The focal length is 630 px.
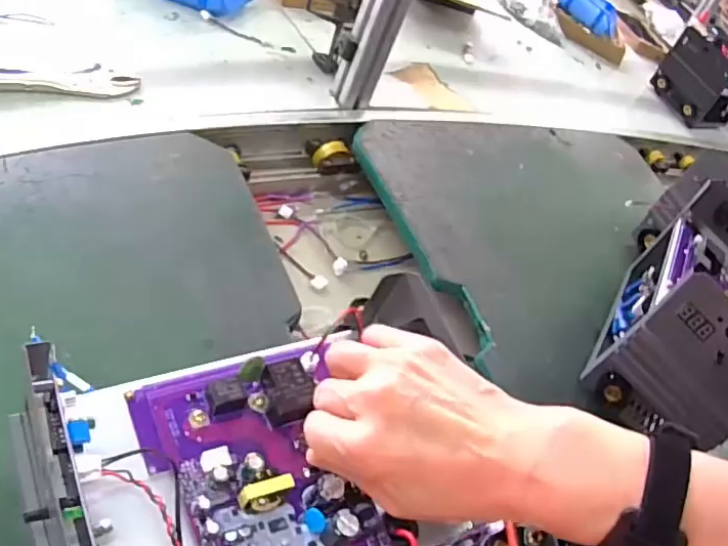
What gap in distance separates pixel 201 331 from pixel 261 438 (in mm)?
211

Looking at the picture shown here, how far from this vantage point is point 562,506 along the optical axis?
0.821ft

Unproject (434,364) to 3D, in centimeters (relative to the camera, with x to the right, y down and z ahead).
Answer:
(3.3, 4.2, 28.9)

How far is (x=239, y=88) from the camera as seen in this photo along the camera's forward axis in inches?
29.86

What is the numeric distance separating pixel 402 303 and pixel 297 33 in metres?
0.644

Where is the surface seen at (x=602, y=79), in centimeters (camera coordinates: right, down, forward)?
(53.2, -43.4, 126.4)

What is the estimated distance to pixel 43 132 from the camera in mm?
610

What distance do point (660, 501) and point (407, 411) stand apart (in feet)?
0.395

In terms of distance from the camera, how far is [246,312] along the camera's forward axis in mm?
547

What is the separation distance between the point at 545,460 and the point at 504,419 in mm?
27

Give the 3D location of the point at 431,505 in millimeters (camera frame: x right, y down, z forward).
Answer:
(33, 102, 267)

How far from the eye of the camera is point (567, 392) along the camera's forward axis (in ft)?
1.983

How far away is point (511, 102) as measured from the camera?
97.5 cm

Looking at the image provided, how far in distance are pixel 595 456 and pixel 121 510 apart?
24.3 cm

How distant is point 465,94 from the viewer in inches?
36.65

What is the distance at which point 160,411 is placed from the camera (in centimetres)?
32.3

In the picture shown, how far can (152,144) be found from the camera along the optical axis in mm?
644

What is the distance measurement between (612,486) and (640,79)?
1400 millimetres
